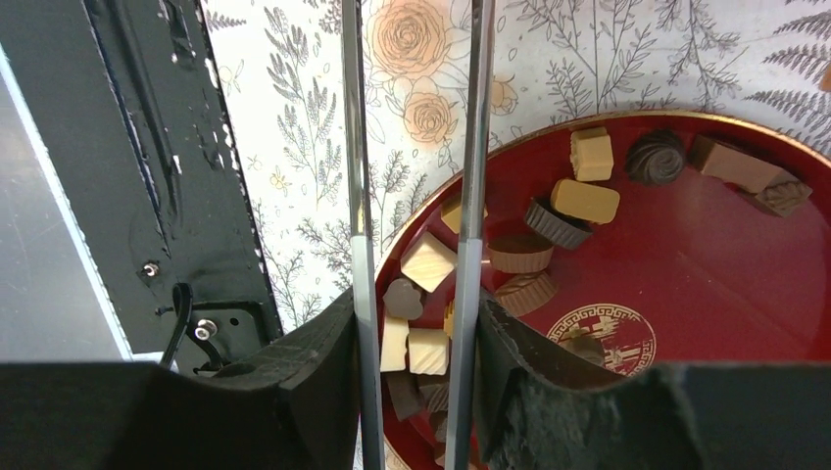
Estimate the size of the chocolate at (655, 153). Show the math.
Actual size ≈ 2.7 cm
Edges: (655, 131), (655, 185)
Size in the image = 185 − 131 = 54 px
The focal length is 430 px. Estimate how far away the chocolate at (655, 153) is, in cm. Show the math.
Depth = focal length × actual size / size in the image = 430 × 2.7 / 54 = 21.5 cm
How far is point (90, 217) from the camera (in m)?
0.270
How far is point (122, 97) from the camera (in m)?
0.242
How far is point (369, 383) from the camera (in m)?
0.120
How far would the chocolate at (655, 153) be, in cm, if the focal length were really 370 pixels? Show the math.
Depth = focal length × actual size / size in the image = 370 × 2.7 / 54 = 18.5 cm
